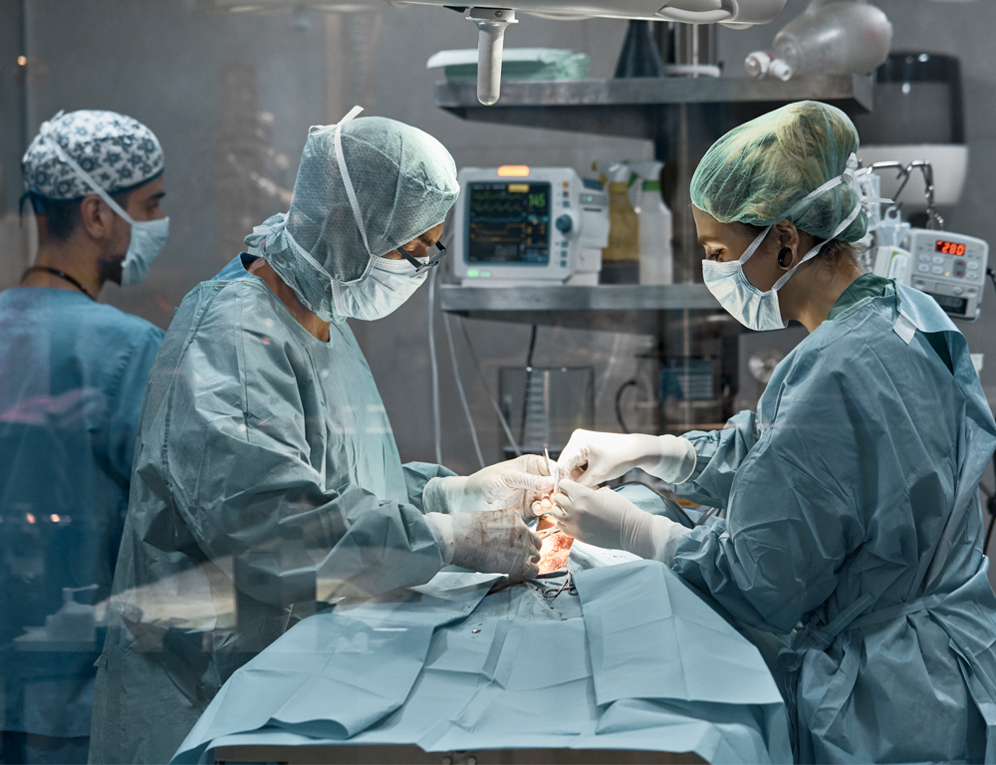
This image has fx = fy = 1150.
Tell me the width of the green surgical cap near (783, 172) in the real world. In m, please. Format: JSON

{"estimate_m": 0.2}

What's the camera depth reading for the green surgical cap near (783, 172) (m)? Format: JSON

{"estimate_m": 1.7}

